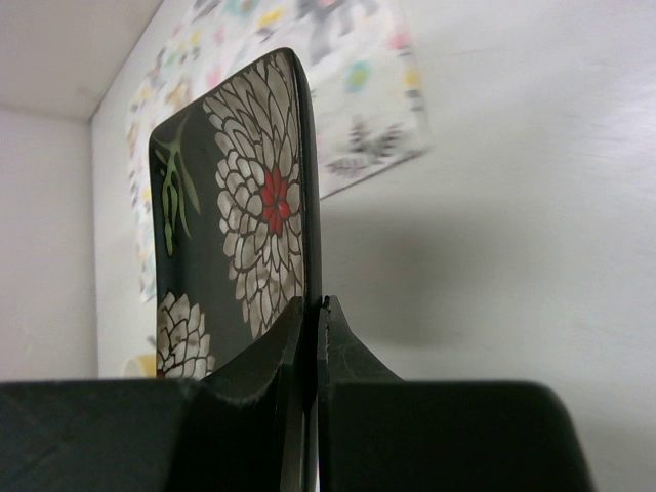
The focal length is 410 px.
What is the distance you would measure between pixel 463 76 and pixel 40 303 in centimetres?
86.5

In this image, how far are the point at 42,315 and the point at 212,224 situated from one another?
74.4 centimetres

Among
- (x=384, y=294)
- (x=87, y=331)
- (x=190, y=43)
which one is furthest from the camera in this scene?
(x=87, y=331)

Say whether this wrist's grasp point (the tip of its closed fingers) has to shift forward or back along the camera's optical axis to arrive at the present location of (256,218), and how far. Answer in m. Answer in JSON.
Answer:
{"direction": "forward", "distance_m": 0.051}

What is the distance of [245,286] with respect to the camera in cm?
21.4

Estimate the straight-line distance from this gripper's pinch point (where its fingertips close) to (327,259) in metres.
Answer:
0.19

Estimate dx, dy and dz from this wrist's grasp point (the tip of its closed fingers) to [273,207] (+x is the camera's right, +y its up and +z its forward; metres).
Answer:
(-0.021, 0.038, 0.036)

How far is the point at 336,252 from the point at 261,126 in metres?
0.16

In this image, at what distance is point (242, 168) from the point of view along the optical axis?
206 millimetres

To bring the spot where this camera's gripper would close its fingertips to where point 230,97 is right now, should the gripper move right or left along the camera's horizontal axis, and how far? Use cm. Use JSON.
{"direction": "left", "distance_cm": 4.5}

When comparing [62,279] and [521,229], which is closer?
[521,229]

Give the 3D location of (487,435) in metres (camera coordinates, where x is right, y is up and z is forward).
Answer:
(0.012, -0.014, 0.030)

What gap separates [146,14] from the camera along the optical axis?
0.66 metres

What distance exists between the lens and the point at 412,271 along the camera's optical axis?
274 millimetres

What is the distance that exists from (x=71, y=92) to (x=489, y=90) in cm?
92.2

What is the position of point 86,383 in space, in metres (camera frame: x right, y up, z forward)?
(-0.020, -0.011, 0.033)

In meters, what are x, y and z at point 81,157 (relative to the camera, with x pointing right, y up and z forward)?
(-0.536, 0.198, 0.865)

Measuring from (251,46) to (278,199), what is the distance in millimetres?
307

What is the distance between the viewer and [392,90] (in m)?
0.29

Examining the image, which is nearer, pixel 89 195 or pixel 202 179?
pixel 202 179

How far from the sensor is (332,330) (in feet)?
0.34

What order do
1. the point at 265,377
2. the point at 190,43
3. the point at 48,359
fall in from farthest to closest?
1. the point at 48,359
2. the point at 190,43
3. the point at 265,377

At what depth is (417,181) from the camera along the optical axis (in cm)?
27.2

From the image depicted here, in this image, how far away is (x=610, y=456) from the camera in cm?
19.1

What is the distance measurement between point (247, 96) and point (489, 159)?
0.14 metres

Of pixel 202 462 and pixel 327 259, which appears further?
pixel 327 259

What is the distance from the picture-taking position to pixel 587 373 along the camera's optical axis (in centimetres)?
19.9
